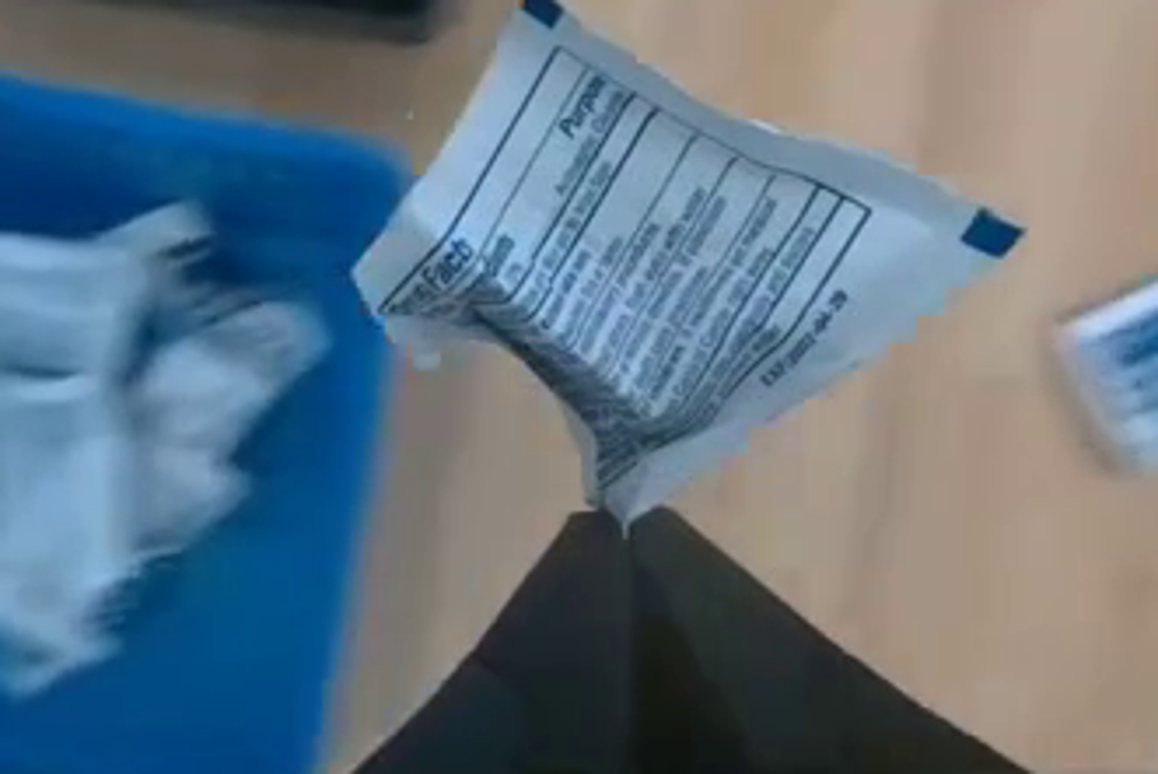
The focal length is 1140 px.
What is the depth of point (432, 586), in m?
0.25
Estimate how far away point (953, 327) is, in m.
0.25
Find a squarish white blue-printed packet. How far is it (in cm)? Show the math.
Pixel: (659, 246)
Opposite edges: (445, 141), (832, 381)
Size in pixels = √((832 − 445)² + (381 − 141)²) = 455 px
Actual size ≈ 4.2 cm
Distance from the camera = focal length × actual size ÷ size in pixels = 1140 × 4.2 ÷ 455 = 10.5 cm
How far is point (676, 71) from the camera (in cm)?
24.3
